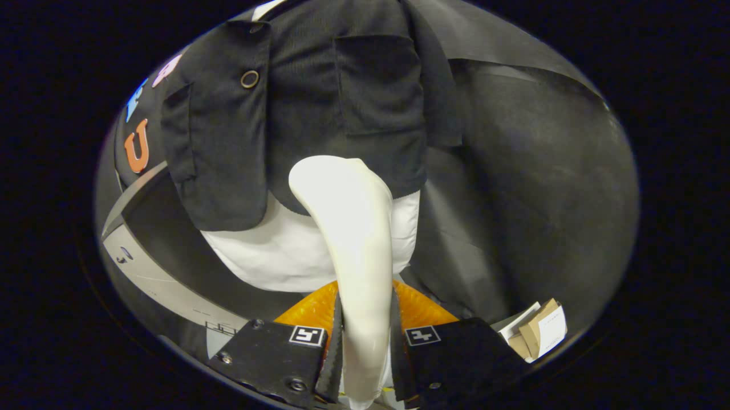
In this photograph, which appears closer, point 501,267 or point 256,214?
point 256,214

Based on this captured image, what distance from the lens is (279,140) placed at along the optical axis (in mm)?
146

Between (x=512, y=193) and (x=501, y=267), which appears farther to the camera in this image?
(x=501, y=267)

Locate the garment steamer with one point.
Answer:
[356,239]

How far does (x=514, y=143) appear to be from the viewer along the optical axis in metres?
0.30

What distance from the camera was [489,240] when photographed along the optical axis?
1.646ft

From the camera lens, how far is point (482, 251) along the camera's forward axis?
540mm

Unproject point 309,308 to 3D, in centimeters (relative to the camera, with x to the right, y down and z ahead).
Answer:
(-3.7, 7.0, 9.1)

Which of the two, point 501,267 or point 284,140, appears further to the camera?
point 501,267

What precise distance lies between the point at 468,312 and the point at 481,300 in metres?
0.11

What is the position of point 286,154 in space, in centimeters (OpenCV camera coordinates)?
(-7.8, -5.8, 15.3)

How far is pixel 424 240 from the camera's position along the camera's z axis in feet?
2.54

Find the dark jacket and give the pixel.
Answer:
(319, 108)

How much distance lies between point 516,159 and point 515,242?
10.64 inches

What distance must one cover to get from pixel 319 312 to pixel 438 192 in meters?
0.64

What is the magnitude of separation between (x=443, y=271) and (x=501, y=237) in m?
0.35

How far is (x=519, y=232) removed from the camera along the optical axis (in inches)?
14.88

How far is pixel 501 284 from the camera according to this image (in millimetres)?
471

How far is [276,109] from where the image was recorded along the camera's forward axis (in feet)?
0.42

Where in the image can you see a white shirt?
[268,256]

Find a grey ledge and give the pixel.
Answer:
[154,278]

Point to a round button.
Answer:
(250, 80)
